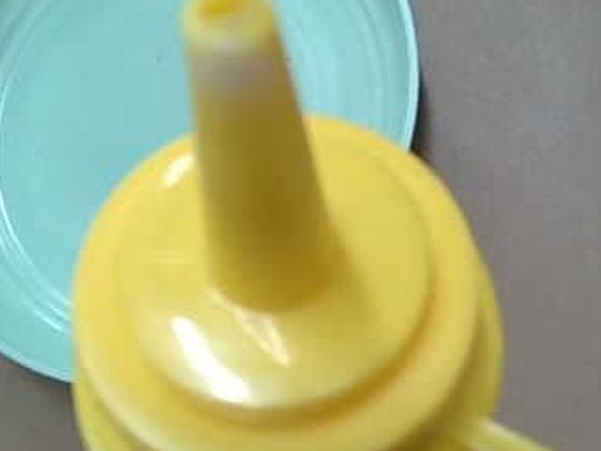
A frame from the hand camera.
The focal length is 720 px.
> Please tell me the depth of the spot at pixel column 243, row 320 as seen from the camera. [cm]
7.5 centimeters
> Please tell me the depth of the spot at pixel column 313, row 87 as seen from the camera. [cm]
26.0 centimeters
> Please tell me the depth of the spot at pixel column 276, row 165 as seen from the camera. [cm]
6.9 centimeters
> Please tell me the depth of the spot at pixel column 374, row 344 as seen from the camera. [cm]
7.3 centimeters
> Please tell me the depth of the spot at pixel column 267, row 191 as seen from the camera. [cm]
7.0 centimeters
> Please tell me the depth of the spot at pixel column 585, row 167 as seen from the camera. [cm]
23.0 centimeters
